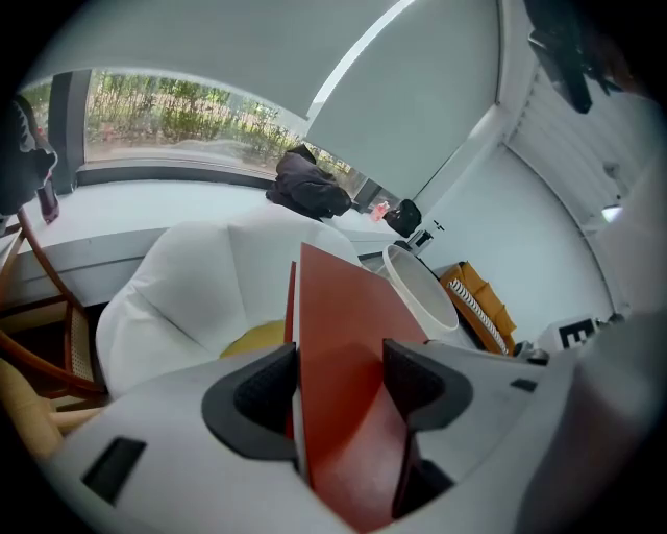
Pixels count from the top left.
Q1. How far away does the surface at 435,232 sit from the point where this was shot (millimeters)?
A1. 2410

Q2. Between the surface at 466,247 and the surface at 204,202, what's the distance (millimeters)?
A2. 3149

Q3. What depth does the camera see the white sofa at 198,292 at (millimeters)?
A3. 279

